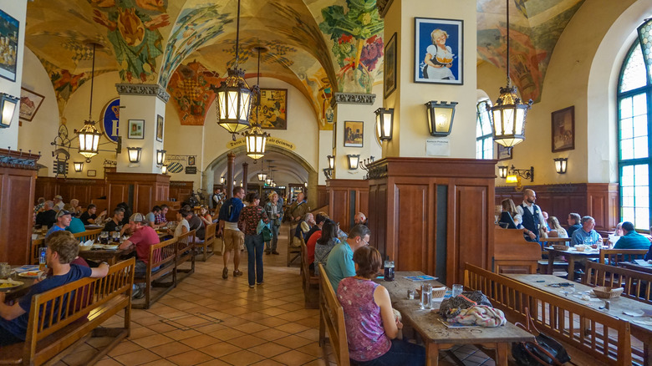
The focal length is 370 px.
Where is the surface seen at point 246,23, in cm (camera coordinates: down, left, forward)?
(-457, 229, 1062)

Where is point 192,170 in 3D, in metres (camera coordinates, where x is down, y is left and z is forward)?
(-0.54, 5.58, 15.48)

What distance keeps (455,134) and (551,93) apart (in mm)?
8065

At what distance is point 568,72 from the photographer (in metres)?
10.1

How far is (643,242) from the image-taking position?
17.9ft

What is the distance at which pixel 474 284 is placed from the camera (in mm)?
3871

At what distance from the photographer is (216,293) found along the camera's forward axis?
557 centimetres

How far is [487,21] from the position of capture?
10.6m

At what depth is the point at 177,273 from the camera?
6.77 metres

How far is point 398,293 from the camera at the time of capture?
3145 millimetres

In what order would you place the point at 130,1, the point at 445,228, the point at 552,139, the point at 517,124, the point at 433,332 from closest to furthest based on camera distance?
1. the point at 433,332
2. the point at 445,228
3. the point at 517,124
4. the point at 130,1
5. the point at 552,139

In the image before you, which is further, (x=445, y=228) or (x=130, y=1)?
(x=130, y=1)

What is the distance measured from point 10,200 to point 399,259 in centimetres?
517

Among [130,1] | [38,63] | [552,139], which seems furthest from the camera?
[38,63]

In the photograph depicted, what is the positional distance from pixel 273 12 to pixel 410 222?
24.8ft

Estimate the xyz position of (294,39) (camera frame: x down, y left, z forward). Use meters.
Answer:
(-4.23, 0.92, 10.91)

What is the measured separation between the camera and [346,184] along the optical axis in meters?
9.36

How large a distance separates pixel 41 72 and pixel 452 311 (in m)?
16.7

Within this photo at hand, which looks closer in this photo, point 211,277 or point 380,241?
point 380,241

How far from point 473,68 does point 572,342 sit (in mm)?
3349

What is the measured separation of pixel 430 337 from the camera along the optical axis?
221 centimetres

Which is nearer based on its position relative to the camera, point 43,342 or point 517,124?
point 43,342

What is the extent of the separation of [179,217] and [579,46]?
10742mm
